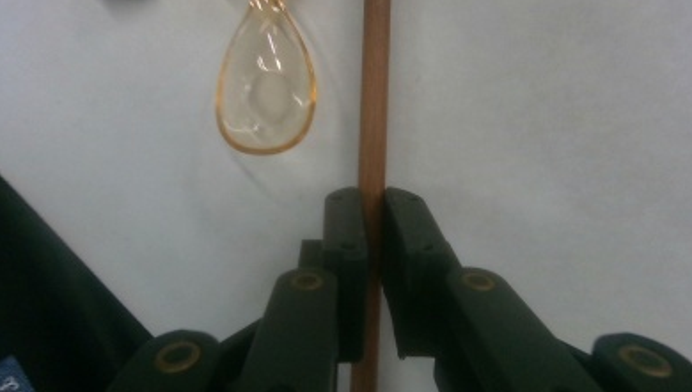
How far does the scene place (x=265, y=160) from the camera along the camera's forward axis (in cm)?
11.6

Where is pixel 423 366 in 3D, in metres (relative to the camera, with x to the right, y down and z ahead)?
(0.023, 0.052, 0.118)

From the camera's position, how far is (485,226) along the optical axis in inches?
4.61

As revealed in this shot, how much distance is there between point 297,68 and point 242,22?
0.02m

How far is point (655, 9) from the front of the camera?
111 mm

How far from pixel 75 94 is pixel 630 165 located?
16.8 centimetres

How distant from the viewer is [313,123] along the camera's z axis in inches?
4.54

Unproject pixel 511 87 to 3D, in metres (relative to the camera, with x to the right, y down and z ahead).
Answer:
(0.049, -0.032, 0.114)

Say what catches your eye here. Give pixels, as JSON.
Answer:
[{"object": "clear amber plastic spoon", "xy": [267, 89]}]

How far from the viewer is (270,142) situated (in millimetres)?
116

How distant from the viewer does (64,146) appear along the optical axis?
11.6cm

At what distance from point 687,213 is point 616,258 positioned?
0.94 inches

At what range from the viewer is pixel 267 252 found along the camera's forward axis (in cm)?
11.9

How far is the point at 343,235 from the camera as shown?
77 millimetres
